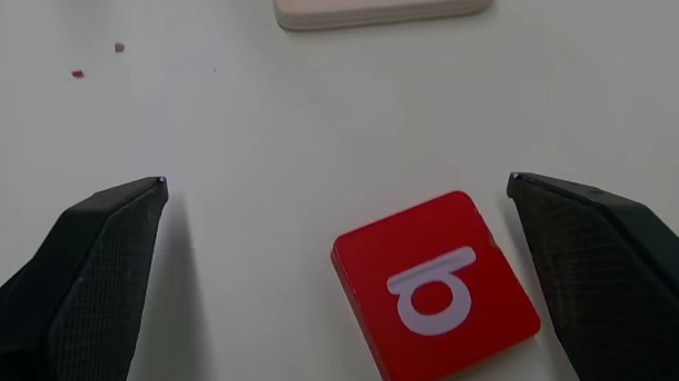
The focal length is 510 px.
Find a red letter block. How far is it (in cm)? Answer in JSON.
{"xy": [439, 298], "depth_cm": 9.5}
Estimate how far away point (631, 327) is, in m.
0.07
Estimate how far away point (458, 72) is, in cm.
13.5
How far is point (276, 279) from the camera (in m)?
0.11
